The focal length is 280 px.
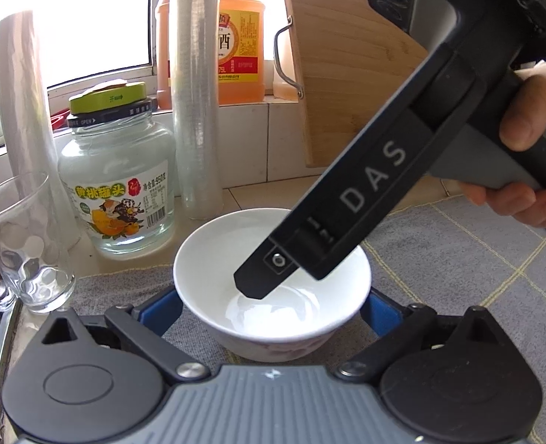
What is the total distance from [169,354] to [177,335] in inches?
4.36

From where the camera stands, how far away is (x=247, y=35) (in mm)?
275

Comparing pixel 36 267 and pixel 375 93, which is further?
pixel 375 93

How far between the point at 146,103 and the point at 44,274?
0.543 ft

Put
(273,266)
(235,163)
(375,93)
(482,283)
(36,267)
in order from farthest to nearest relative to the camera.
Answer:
(235,163)
(375,93)
(482,283)
(36,267)
(273,266)

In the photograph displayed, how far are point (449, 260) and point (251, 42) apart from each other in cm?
32.8

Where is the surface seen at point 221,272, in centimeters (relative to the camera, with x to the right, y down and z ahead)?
(-3.4, 3.2, 17.6)

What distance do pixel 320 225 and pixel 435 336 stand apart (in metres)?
0.063

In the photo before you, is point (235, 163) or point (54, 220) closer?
point (54, 220)

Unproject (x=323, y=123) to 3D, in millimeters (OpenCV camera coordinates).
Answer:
(52, -102, 272)

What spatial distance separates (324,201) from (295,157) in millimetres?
319

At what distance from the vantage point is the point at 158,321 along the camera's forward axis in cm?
10.8

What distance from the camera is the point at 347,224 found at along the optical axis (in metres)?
0.069

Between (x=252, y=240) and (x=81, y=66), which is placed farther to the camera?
(x=81, y=66)

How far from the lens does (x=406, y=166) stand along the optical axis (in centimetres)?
6.0

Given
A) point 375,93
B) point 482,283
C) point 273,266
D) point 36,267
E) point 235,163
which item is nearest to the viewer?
point 273,266

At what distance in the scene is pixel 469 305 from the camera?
0.603ft

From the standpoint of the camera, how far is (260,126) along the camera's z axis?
1.095ft

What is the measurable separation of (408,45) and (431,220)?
25.3cm

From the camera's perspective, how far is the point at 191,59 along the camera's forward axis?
8.20 inches

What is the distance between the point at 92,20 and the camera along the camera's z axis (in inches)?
10.97

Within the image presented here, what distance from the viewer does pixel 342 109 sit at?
0.276 m

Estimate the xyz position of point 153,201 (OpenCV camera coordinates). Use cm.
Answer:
(-10.2, -1.7, 22.0)
